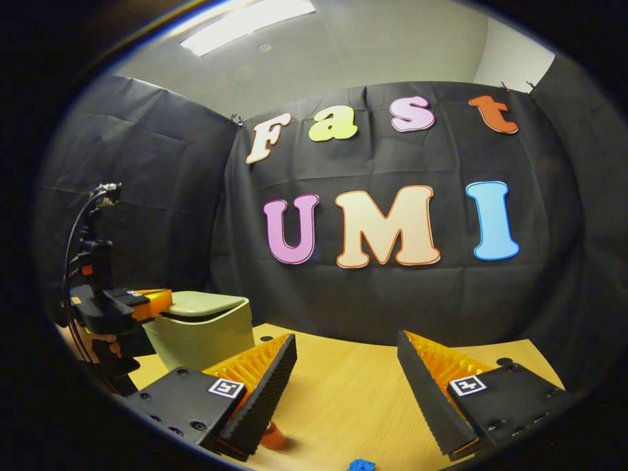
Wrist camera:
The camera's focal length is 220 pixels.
Q1. How far off is the surface at (309,414) from whoever took this picture, in centimetres?
A1. approx. 30.1 centimetres

Q2. Quick one: depth of the surface at (224,226), in centimetres?
A2. approx. 111.9 centimetres

Q3. What's the camera depth reading for the surface at (295,246), in centimetres?
A3. approx. 85.7 centimetres

Q4. What depth does the camera see the surface at (246,126) at, in centimetres?
A4. approx. 129.2 centimetres

Q5. Measure the surface at (309,203) to the surface at (309,414), straight line. (in centimetres)
A5. approx. 78.8 centimetres

Q6. The surface at (230,137) from the surface at (246,126), distance, in centimetres?
A6. approx. 14.3 centimetres

Q7. Looking at this photo, is the surface at (309,203) or the surface at (438,201) farther from where the picture was taken?
A7. the surface at (309,203)

